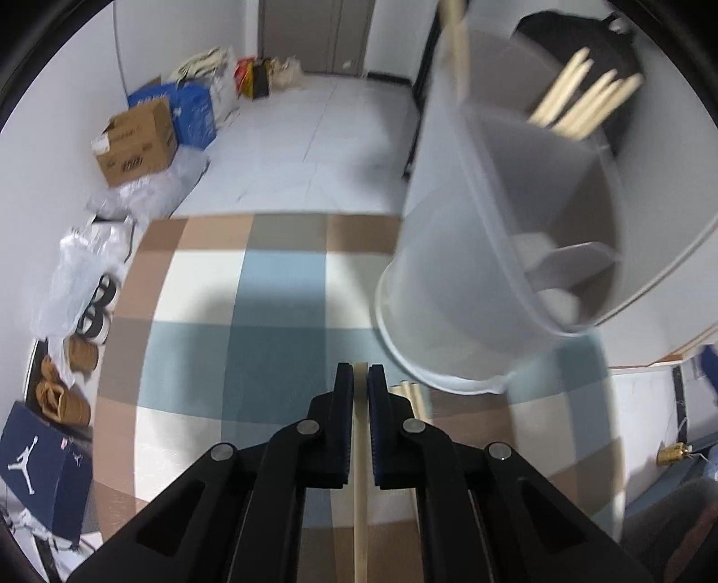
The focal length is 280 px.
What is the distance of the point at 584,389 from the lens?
7.22 inches

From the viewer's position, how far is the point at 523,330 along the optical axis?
0.267 feet

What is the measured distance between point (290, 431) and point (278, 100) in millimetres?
1752

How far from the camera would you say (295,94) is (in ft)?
4.25

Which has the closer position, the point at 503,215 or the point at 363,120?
the point at 503,215

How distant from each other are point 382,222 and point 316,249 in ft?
0.22

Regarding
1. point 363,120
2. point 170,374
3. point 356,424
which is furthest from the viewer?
point 363,120

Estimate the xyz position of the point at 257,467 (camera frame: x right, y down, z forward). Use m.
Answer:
(-0.028, 0.044, 0.063)

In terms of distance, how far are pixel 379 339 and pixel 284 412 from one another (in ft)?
0.26

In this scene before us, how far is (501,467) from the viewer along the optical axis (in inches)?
2.20

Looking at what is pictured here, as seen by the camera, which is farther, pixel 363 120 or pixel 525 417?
pixel 363 120

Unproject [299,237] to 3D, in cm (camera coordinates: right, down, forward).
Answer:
(-4.9, -5.7, 22.0)

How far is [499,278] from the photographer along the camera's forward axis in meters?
0.07

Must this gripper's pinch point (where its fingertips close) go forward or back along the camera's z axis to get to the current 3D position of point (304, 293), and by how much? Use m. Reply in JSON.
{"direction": "forward", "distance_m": 0.066}

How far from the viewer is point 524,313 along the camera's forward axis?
0.07m

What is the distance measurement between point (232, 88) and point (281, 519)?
5.092 feet

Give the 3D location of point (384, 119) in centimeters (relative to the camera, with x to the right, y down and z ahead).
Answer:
(14.1, -99.9, 122.7)

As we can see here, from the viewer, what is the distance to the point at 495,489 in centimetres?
5.0

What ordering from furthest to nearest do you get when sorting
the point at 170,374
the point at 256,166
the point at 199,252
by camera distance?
the point at 256,166 > the point at 199,252 > the point at 170,374

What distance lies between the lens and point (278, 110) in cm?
116.1

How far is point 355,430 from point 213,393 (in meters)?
0.09

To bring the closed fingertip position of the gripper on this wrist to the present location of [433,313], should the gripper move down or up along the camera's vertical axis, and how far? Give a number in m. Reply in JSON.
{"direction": "up", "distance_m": 0.032}

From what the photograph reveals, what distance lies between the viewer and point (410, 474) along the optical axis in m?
0.06

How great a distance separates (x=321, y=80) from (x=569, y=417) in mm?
2213

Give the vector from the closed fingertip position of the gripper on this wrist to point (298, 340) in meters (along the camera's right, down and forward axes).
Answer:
(-0.039, -0.012, 0.048)

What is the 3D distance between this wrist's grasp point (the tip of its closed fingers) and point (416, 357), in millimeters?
36

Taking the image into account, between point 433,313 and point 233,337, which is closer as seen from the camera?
point 433,313
